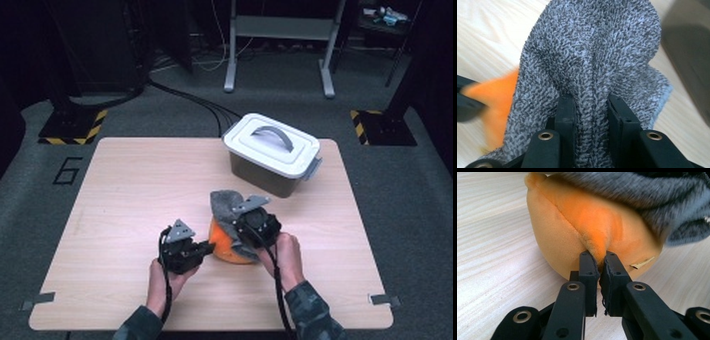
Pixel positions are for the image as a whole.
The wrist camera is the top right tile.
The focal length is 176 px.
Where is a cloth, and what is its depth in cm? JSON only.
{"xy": [596, 53], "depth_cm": 9.9}
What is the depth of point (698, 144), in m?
0.224
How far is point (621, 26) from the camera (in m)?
0.106
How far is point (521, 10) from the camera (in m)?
0.271
